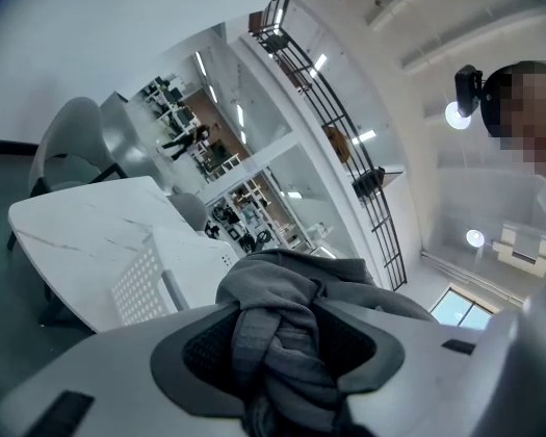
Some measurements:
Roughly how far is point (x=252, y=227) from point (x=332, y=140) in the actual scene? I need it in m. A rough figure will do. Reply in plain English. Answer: The distance from point (x=252, y=227) to point (x=332, y=140) is 2.6 meters.
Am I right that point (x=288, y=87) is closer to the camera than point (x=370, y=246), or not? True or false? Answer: true
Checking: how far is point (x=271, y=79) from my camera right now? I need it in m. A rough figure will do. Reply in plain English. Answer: Looking through the camera, point (x=271, y=79) is about 2.4 meters away.
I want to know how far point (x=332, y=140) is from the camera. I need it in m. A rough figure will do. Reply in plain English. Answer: The distance from the camera to point (x=332, y=140) is 3.2 meters.
